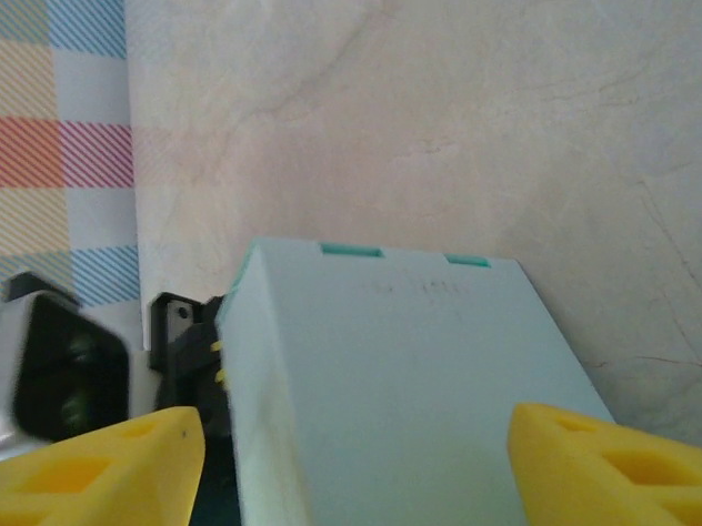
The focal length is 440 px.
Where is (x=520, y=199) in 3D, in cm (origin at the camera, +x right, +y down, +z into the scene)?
(6.1, -2.3, 15.7)

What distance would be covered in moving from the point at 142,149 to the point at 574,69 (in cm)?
51.5

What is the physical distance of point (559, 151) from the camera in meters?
0.145

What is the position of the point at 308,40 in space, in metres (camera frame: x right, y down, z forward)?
(-0.024, -0.125, 0.244)

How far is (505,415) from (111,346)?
0.401ft

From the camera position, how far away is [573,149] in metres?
0.141

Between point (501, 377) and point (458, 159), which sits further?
point (458, 159)

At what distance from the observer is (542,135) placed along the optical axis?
0.487 ft

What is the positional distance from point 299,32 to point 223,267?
200 millimetres

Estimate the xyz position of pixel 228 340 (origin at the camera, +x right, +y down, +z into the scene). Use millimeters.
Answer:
(-34, 22, 122)

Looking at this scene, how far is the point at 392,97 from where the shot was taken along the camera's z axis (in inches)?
7.86

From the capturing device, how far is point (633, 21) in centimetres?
12.5

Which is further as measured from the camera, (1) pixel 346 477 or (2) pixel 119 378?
(2) pixel 119 378

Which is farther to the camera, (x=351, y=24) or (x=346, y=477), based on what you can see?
(x=351, y=24)

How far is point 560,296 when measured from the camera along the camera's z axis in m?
0.150

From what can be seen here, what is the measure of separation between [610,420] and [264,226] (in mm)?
238

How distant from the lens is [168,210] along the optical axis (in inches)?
18.65

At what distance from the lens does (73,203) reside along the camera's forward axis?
0.592 metres

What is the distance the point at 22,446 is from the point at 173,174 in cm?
38.4

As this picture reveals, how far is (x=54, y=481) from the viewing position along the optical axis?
0.070 metres

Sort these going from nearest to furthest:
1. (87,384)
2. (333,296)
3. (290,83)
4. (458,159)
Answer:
(333,296) < (87,384) < (458,159) < (290,83)

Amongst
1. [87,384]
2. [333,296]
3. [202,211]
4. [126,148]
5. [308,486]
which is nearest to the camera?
[308,486]

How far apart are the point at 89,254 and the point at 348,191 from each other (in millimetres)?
540
